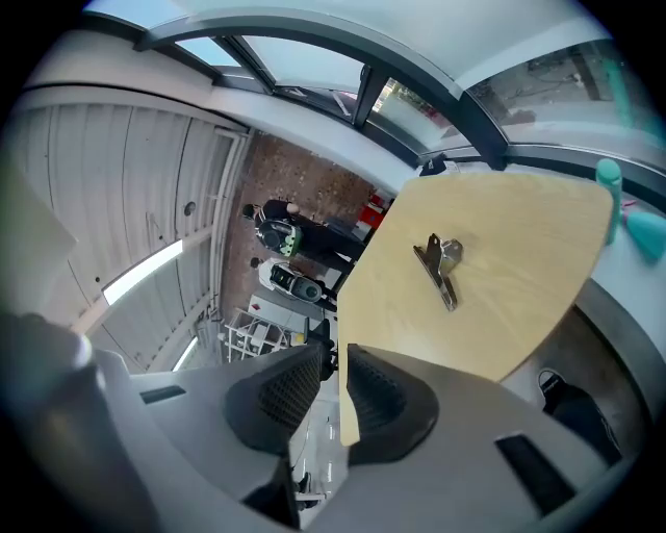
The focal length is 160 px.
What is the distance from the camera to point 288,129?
1159 mm

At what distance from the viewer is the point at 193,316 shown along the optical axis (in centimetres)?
296.5

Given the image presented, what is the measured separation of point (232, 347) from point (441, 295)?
16.951 ft

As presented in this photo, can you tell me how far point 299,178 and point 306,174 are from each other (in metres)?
0.142

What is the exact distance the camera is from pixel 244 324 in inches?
157.53

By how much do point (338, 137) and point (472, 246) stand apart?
1.522m

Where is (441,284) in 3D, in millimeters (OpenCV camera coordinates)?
(181, 31, 237)

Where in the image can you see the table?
(520, 303)

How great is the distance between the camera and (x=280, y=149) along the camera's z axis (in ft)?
7.140

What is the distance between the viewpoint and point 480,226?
20.7 centimetres

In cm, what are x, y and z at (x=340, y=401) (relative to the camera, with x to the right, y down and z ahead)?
(1.6, 37.7, 36.1)

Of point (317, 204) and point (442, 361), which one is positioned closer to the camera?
point (442, 361)

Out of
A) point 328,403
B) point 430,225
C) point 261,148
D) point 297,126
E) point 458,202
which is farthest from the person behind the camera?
point 261,148

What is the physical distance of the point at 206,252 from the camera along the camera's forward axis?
2942mm

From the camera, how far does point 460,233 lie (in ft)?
0.808

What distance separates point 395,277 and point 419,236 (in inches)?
4.76

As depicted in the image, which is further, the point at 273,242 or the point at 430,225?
the point at 273,242

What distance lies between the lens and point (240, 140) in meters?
1.773

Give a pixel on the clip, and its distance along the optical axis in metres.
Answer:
[440,270], 0.245 metres
